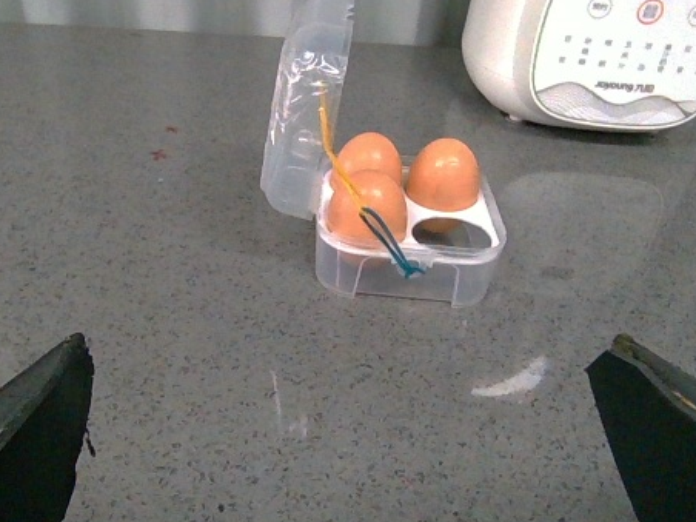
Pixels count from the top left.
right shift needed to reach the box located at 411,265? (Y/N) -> Y
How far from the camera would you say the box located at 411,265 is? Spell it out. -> thirty-one centimetres
